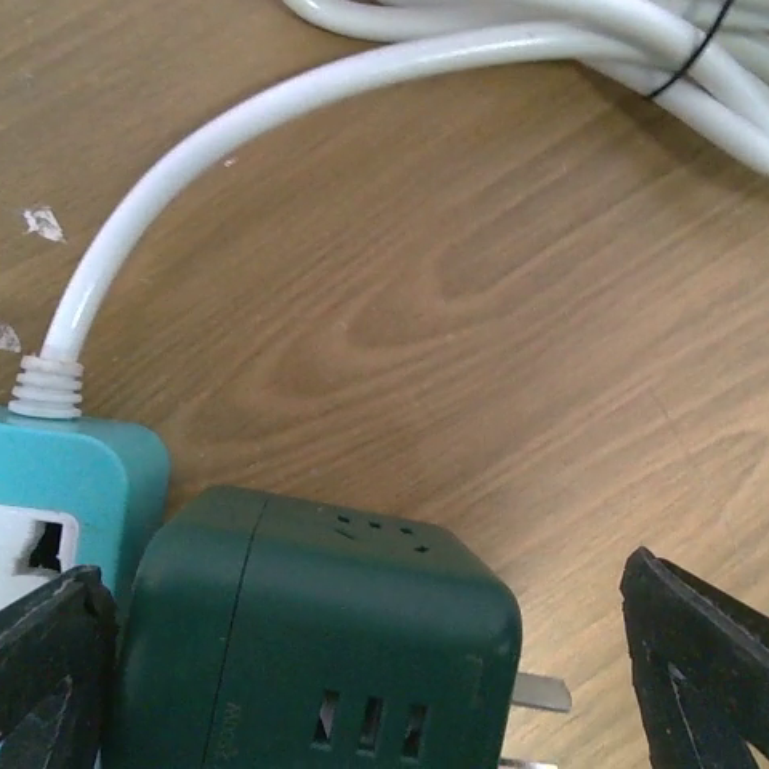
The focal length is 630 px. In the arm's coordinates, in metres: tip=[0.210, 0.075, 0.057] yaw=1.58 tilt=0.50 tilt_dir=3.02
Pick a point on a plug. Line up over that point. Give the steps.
Plug: at (305, 633)
Spot straight below the gripper: (372, 602)
Offset right in the image ≈ -0.010 m
Offset up in the image ≈ 0.000 m
Image right, in the arm's axes = (cos(yaw), sin(yaw)) = (cos(1.58), sin(1.58)) = (-0.009, 1.000)
Image up, in the arm's axes = (-sin(yaw), cos(yaw)) = (-1.000, -0.009)
Move = offset right * image right + offset up * image up = -0.010 * (-0.009, 1.000) + 0.000 * (-1.000, -0.009) = (0.000, -0.010) m
New position = tip + move = (0.210, 0.075) + (0.000, -0.010) = (0.210, 0.065) m
Length of the move = sqrt(0.000^2 + (-0.010)^2) = 0.010 m
Already lined up (within 0.02 m)? 0.010 < 0.02, so yes
